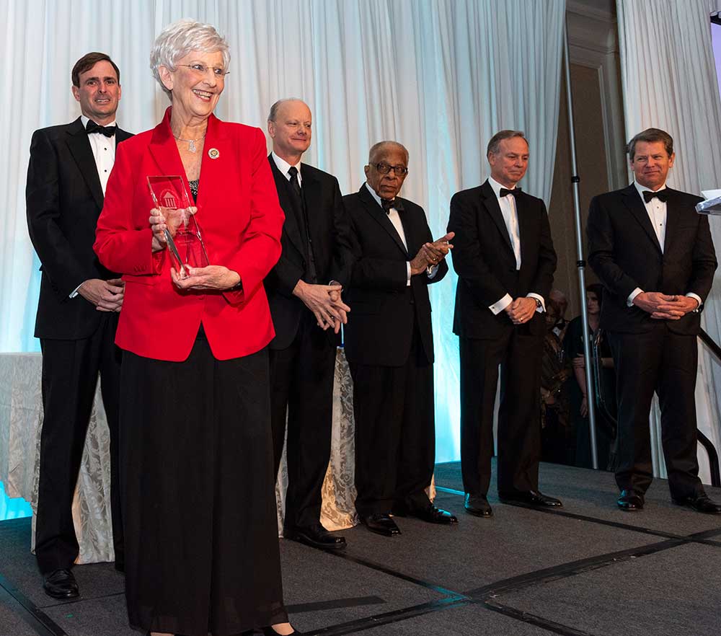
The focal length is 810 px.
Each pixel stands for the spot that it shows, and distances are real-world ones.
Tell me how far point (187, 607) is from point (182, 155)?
115 centimetres

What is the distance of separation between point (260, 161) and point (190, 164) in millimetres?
195

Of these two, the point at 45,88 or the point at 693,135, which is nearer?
the point at 45,88

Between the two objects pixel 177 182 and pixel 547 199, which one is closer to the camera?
pixel 177 182

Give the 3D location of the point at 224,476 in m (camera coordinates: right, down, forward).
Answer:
(-0.34, 0.40, 2.04)

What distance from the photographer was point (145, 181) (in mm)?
2055

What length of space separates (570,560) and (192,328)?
175 cm

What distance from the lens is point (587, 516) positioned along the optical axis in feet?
12.2

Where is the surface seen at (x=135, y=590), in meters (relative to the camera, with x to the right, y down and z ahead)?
(-0.57, 0.69, 2.04)

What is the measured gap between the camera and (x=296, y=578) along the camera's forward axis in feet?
9.14

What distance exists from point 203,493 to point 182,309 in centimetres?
46

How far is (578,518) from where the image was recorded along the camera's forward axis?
145 inches

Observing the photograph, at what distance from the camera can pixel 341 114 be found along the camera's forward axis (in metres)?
5.21

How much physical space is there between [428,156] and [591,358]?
1.82 meters

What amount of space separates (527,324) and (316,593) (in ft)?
5.96

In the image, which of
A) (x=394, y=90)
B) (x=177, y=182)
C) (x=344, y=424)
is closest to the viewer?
(x=177, y=182)

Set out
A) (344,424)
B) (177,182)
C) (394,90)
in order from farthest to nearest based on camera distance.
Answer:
1. (394,90)
2. (344,424)
3. (177,182)

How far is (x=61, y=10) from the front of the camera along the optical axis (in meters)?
4.22

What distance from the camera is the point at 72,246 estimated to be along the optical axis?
2.75 metres

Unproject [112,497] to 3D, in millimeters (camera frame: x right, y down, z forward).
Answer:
(-862, 624, 2805)

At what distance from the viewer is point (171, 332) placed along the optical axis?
2002mm

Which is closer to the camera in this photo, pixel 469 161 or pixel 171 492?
pixel 171 492

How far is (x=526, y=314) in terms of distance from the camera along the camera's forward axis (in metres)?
3.81
